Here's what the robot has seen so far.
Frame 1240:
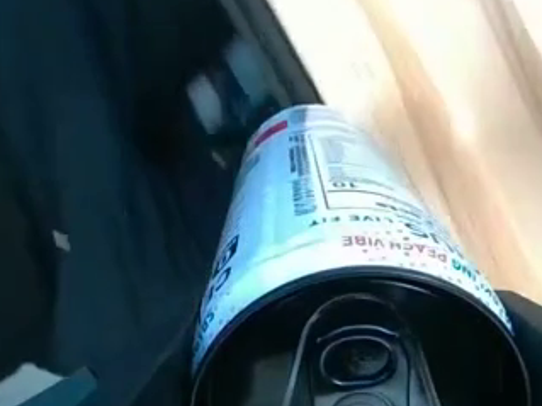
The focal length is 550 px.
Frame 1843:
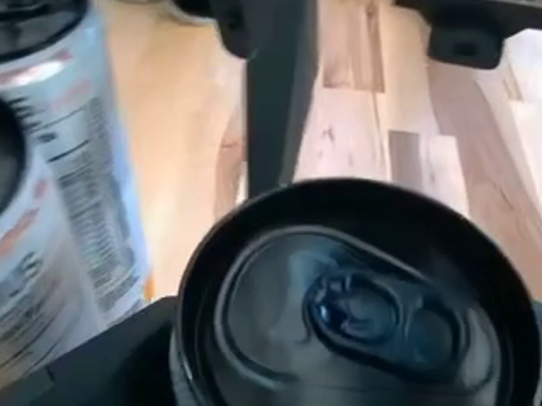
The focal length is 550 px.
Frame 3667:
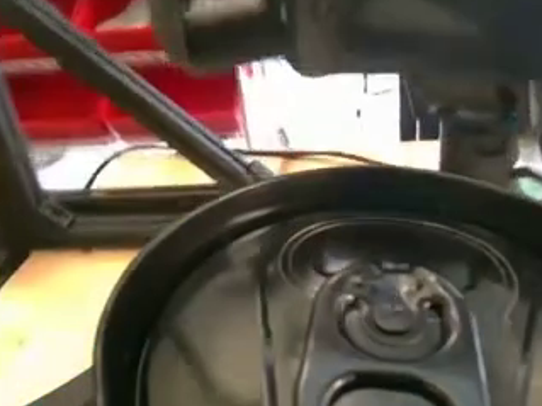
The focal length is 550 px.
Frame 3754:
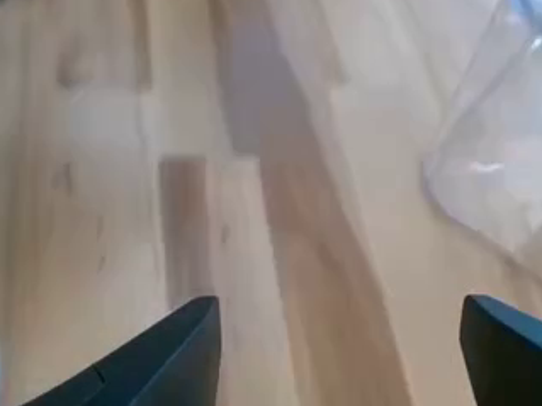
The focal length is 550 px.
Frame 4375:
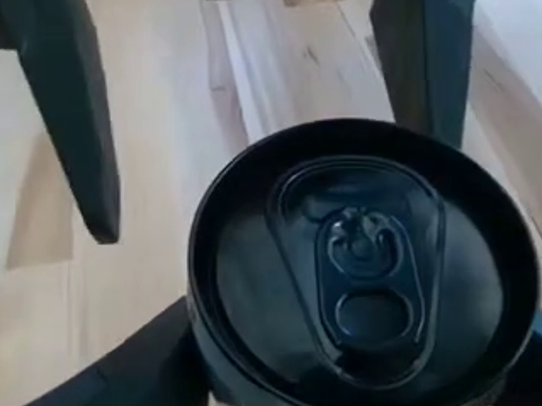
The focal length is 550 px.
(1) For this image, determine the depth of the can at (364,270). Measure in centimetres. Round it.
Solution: 8
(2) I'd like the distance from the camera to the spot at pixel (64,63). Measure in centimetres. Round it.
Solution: 11
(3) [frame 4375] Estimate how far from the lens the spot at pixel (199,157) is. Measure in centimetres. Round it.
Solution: 30
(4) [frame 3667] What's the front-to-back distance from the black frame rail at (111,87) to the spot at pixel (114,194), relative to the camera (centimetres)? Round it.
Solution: 11
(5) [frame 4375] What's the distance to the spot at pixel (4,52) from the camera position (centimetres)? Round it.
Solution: 35
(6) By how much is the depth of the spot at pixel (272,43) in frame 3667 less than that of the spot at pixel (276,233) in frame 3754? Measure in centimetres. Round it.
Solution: 12
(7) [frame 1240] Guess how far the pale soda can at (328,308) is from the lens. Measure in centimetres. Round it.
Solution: 8
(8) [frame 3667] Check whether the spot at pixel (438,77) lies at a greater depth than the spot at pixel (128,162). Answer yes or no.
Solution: No.
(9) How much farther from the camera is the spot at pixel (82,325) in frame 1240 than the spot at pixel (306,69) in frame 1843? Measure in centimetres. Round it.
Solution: 37
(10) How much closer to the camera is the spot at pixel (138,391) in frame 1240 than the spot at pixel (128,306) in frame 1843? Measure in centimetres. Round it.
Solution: 12
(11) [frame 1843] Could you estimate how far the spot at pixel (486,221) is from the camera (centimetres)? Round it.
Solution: 31
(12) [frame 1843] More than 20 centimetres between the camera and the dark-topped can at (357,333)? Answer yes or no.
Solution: No.
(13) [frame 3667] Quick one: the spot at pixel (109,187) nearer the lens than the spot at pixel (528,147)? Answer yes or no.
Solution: No.
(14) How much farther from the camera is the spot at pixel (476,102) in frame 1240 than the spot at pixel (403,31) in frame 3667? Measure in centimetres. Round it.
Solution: 15
